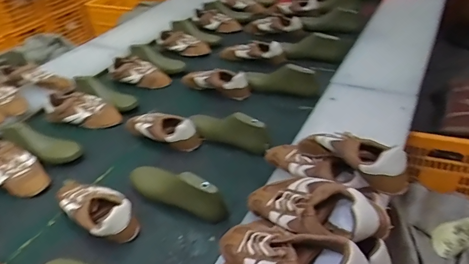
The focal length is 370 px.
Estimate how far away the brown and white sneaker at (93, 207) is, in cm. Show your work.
Edges: (56, 198), (139, 223)
Actual span across the view ≈ 19.1 cm
Span in the image = √((139 - 56)² + (223 - 198)²) = 87 px
Distance = focal length × actual span / span in the image = 370 × 19.1 / 87 = 81.2 cm
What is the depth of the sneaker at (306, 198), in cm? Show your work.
Edges: (248, 197), (390, 217)
Actual span across the view ≈ 24.6 cm
Span in the image = √((390 - 248)² + (217 - 197)²) = 143 px
Distance = focal length × actual span / span in the image = 370 × 24.6 / 143 = 63.7 cm
